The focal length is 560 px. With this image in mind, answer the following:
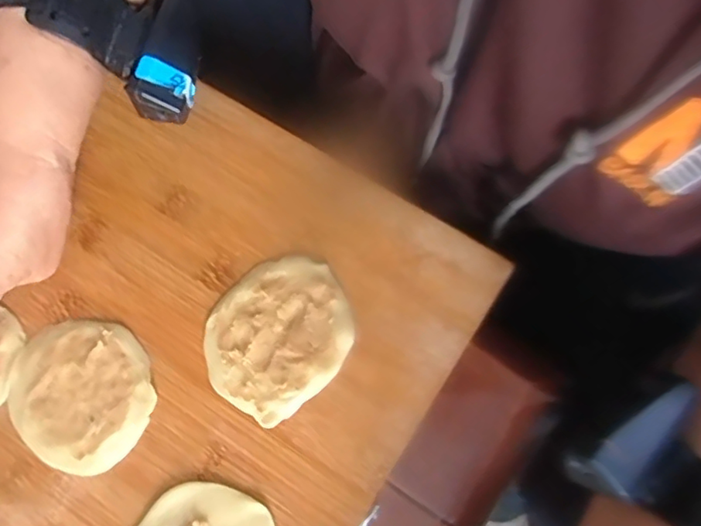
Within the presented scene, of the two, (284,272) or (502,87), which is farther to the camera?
(284,272)

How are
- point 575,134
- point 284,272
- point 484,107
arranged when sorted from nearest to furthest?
point 575,134, point 484,107, point 284,272

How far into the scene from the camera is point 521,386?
0.33 meters

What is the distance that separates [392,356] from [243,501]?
11.0cm

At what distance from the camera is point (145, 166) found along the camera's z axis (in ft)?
1.11

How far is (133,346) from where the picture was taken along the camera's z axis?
12.34 inches

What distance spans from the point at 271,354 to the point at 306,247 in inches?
2.54

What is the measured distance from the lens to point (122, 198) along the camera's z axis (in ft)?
1.10

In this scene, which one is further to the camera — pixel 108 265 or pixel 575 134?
pixel 108 265

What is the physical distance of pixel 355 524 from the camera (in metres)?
0.29

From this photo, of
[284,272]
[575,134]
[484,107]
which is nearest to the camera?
[575,134]

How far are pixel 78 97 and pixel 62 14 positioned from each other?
0.04 metres

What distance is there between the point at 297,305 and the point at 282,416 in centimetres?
6.1

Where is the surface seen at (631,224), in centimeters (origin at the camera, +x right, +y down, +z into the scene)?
(14.1, -1.9, 28.0)

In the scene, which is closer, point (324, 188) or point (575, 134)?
point (575, 134)

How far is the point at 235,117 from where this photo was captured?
0.35 m

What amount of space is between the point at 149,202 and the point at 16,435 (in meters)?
0.15

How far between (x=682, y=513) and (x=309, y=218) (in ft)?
0.78

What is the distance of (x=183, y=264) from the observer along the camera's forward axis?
12.86 inches

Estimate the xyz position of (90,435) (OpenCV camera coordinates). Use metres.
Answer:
(-0.140, 0.093, 0.302)

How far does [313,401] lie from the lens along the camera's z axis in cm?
30.5

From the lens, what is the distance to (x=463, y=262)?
319 millimetres

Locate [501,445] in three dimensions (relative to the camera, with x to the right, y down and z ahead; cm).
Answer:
(8.6, 10.4, 31.9)
